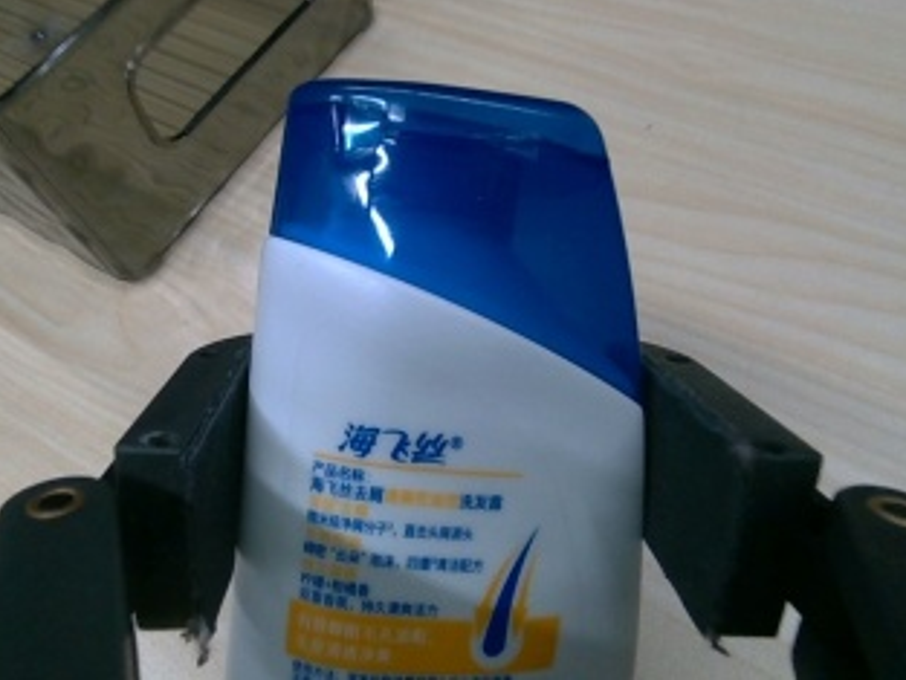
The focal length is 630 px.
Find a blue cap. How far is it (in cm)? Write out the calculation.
Pixel: (447, 189)
Opposite edges: (443, 296), (533, 98)
Size in the image = √((533 − 443)² + (296 − 98)²) = 217 px
Real size ≈ 2.8 cm
Distance = focal length × real size ÷ size in the image = 630 × 2.8 ÷ 217 = 8.1 cm
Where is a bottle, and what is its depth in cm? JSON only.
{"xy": [438, 551], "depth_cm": 7.2}
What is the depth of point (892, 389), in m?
0.161
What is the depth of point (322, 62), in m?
0.235
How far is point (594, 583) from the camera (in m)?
0.076
